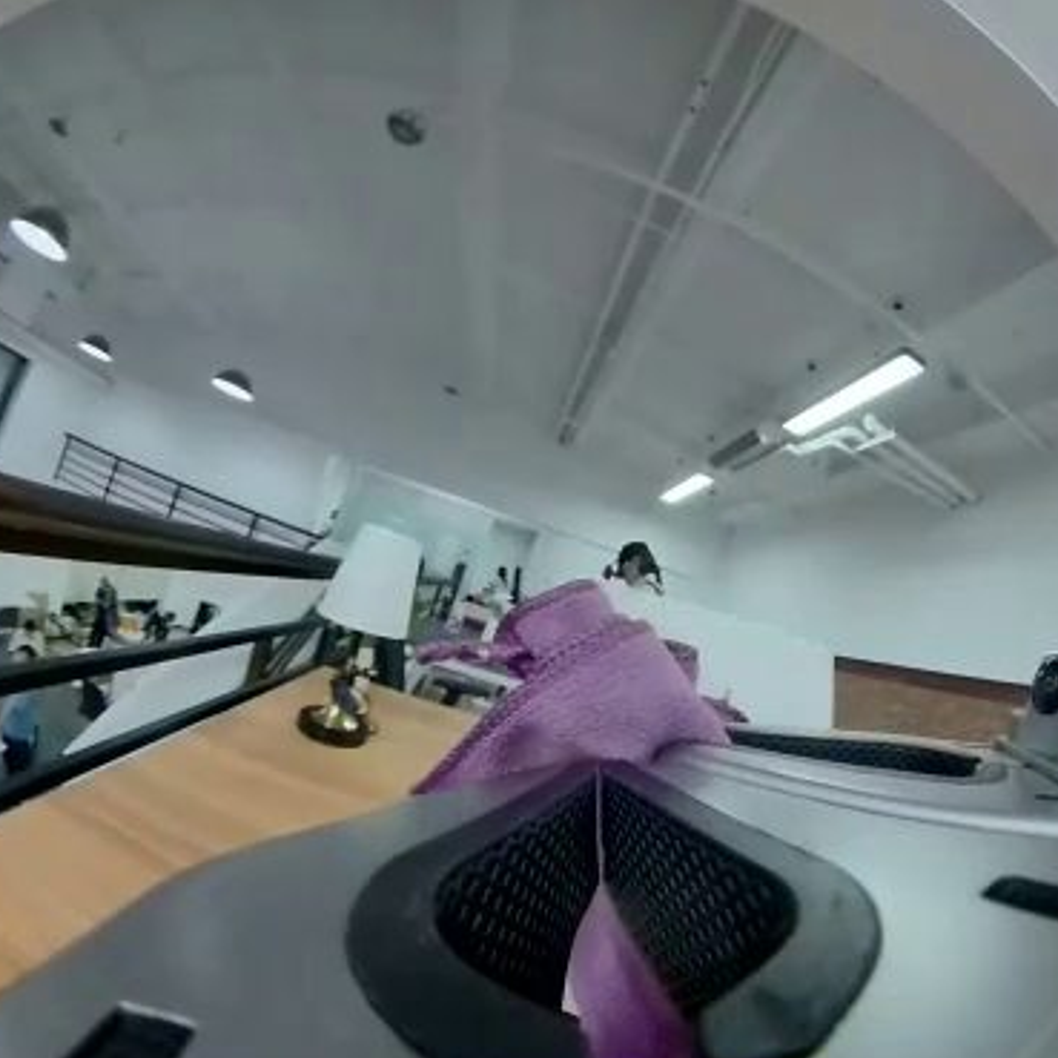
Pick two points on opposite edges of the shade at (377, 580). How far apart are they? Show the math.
Actual size ≈ 13.1 cm
Edge pixels: (339, 571), (414, 590)
Size in pixels = √((414 - 339)² + (590 - 571)²) = 77 px
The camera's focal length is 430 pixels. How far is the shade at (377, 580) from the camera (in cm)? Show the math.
Distance = focal length · actual size / size in pixels = 430 · 13.1 / 77 = 73.2 cm
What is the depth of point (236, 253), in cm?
344.3
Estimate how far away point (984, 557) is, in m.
2.644
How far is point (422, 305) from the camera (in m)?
4.103
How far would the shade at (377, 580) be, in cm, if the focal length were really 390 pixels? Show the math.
Distance = focal length · actual size / size in pixels = 390 · 13.1 / 77 = 66.4 cm
